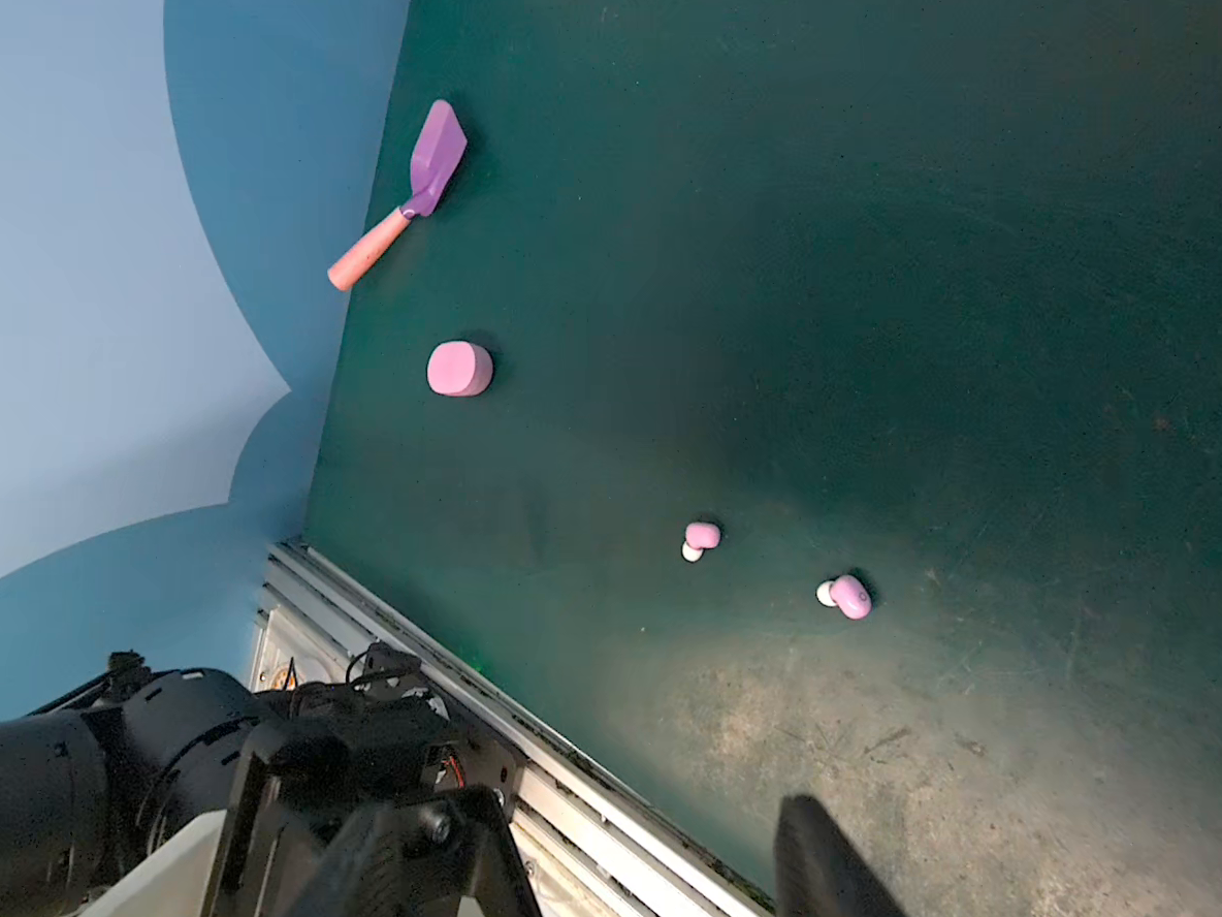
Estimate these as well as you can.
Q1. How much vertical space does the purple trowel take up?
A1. 1.2 inches

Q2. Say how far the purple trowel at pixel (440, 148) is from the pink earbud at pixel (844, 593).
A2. 18.8 inches

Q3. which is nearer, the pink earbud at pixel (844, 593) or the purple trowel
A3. The pink earbud

